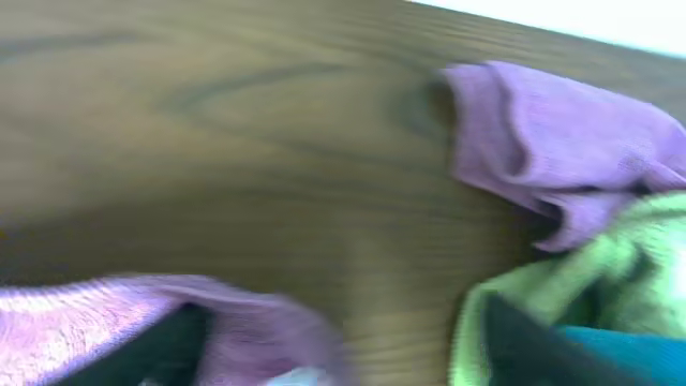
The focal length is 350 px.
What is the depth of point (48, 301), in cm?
16.0
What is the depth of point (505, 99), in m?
0.206
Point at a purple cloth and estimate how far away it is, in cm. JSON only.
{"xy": [565, 144], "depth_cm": 20.0}
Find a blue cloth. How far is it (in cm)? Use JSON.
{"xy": [649, 354], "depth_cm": 14.7}
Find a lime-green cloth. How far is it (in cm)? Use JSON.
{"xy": [632, 262], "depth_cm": 17.2}
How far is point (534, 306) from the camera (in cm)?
18.2
